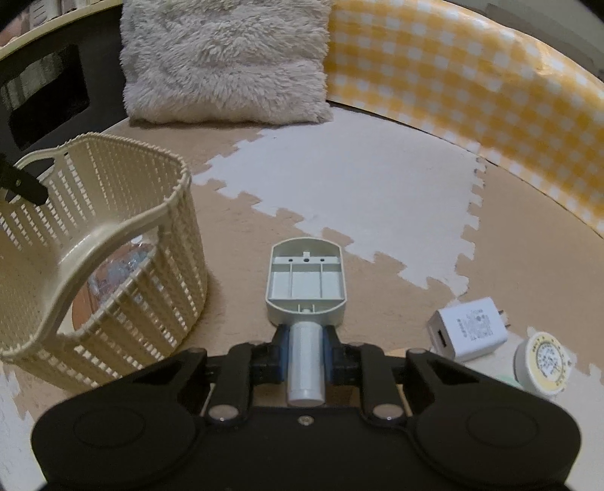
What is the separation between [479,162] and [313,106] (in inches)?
10.14

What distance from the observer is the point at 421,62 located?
0.30m

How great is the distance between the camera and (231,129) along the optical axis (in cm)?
36.2

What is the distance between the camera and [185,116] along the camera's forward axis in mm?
355

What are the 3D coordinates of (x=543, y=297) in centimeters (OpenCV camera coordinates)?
(22.4, 3.4, 19.7)

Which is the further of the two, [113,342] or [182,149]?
[182,149]

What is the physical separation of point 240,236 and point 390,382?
0.609 feet

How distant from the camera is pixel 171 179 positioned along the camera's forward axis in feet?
0.47

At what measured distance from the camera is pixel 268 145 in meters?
0.33

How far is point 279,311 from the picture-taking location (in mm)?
128

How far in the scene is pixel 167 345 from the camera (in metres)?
0.14

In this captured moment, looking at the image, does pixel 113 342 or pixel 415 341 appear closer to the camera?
pixel 113 342

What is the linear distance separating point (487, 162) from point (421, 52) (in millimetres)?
192

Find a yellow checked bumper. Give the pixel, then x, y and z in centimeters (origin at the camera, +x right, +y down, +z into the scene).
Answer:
[472, 83], at (22.4, -24.5, 27.8)

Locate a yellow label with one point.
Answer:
(543, 362)

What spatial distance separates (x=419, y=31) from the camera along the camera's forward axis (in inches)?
10.41

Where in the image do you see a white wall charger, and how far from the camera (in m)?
(468, 328), 0.155 m

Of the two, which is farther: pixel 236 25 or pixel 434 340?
pixel 236 25

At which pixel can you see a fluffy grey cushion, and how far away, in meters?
[226, 64], 0.289 meters

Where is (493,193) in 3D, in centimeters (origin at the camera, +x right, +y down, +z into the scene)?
(23.8, -8.8, 29.6)
